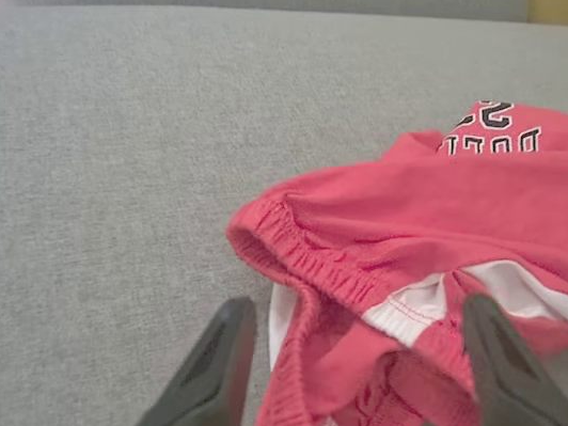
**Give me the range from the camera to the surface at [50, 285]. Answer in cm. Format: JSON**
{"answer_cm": 20.9}

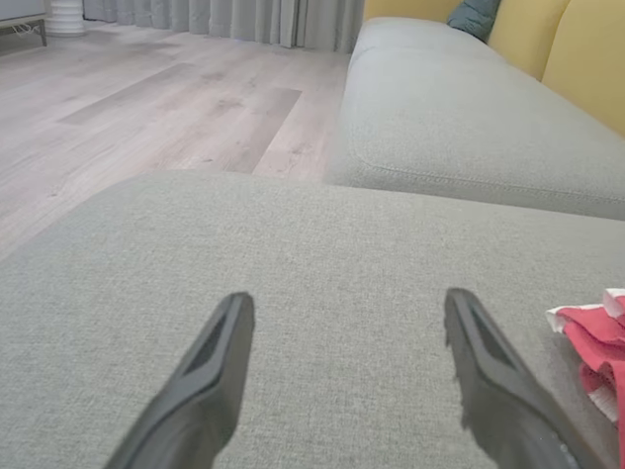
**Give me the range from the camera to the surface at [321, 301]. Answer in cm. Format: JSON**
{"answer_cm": 31.2}

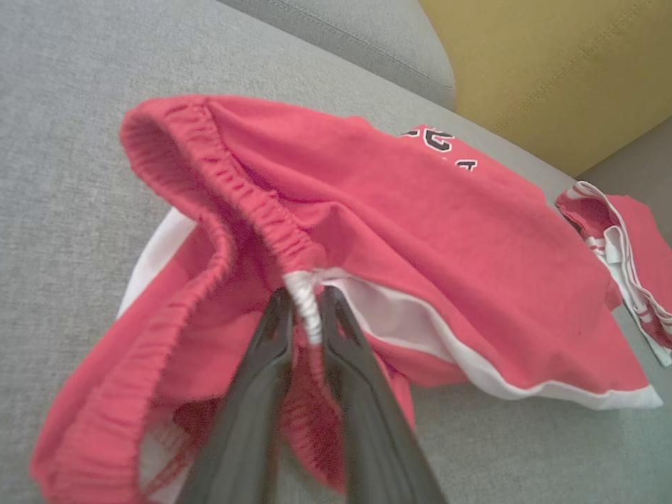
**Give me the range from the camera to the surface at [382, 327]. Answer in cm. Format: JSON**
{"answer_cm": 11.3}

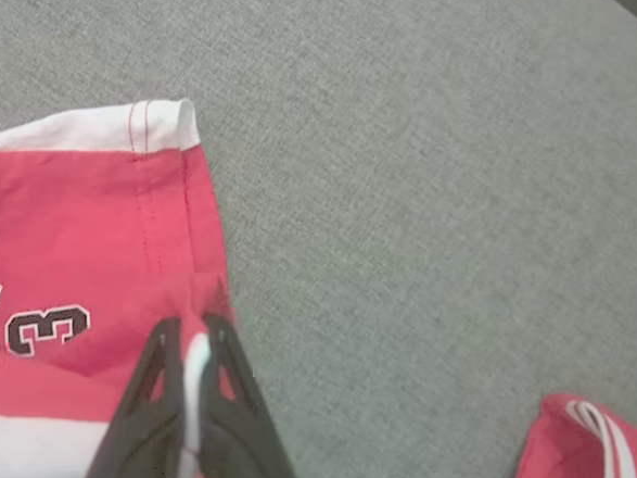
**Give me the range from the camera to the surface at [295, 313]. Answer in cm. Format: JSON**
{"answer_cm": 20.7}

